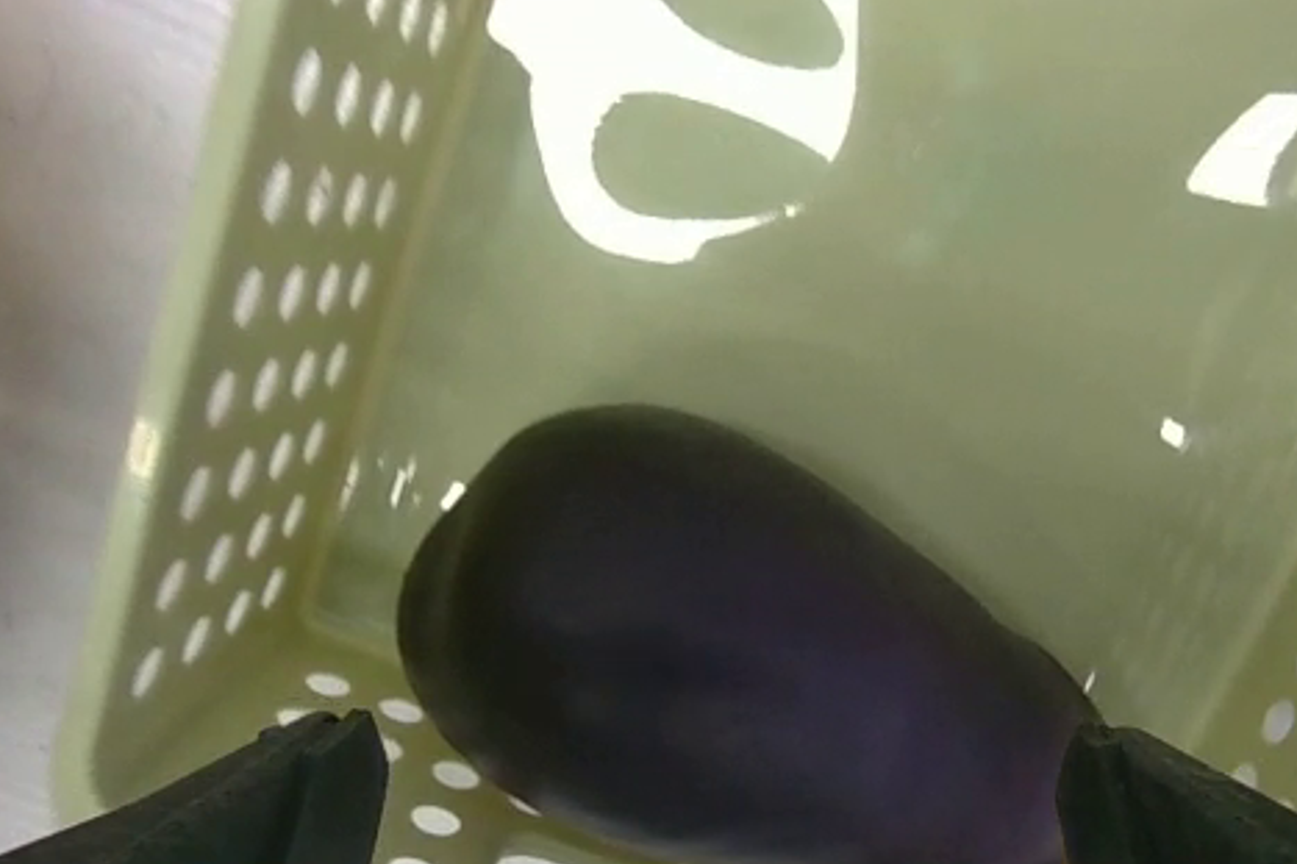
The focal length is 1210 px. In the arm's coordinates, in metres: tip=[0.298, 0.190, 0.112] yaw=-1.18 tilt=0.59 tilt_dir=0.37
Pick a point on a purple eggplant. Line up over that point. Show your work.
Purple eggplant: at (704, 665)
Spot straight below the gripper: (717, 641)
Gap right in the picture ≈ -0.002 m
Gap up in the picture ≈ -0.004 m
Picture right, in the arm's axes = (cos(yaw), sin(yaw)) = (cos(-1.18), sin(-1.18)) = (0.381, -0.925)
Picture up, in the arm's axes = (-sin(yaw), cos(yaw)) = (0.925, 0.381)
Move = gap right · picture right + gap up · picture up = -0.002 · (0.381, -0.925) + (-0.004) · (0.925, 0.381) = (-0.004, 0.000) m
Goal = tip + move = (0.298, 0.190) + (-0.004, 0.000) = (0.294, 0.190) m
Length of the move = √((-0.004)² + 0.000²) = 0.004 m
Lined up already (within 0.02 m)? 0.004 < 0.02, so yes
